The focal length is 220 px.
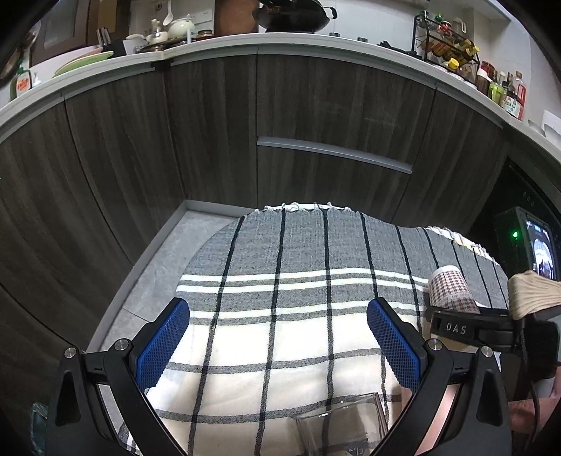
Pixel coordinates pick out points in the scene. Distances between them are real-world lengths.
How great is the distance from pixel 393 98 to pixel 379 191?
0.364 meters

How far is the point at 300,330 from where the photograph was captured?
0.674 ft

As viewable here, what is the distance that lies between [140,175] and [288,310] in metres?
0.738

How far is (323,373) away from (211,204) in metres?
0.961

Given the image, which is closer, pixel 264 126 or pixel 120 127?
pixel 120 127

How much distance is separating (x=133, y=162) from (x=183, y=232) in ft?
1.469

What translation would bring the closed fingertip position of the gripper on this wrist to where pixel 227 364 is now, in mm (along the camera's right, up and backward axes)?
(-48, -86, -45)

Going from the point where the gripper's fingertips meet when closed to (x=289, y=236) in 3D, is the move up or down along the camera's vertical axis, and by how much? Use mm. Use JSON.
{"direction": "up", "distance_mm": 37}

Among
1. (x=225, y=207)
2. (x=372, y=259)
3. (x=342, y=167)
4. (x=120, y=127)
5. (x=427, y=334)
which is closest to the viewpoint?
(x=427, y=334)

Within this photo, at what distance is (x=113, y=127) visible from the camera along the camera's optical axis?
0.451 metres

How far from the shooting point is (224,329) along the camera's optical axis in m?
0.202

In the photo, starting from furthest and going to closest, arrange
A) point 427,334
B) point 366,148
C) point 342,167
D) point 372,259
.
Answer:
point 342,167 > point 366,148 > point 372,259 > point 427,334

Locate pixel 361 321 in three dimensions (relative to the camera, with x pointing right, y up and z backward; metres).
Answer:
(0.093, -0.092, -0.213)

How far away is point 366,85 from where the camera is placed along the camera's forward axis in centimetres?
50.4

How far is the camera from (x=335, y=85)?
532 millimetres

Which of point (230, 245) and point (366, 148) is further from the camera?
point (366, 148)

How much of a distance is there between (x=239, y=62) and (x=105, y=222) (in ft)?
2.222

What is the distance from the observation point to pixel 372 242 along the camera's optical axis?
299 millimetres

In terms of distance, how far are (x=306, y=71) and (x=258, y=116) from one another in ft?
0.769

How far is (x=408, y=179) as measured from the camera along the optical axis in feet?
2.255

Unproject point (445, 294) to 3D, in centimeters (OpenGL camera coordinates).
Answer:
(19.1, -6.4, -18.3)

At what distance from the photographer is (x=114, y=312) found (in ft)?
1.968

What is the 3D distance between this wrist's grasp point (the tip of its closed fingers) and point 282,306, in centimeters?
10.2

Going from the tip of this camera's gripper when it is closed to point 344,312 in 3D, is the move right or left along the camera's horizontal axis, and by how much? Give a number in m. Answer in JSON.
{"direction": "right", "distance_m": 0.074}

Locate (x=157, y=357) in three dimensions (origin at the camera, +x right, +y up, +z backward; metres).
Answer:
(-0.049, -0.049, -0.068)

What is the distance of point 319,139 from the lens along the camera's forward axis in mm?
683

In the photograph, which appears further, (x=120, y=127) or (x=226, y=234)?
(x=120, y=127)
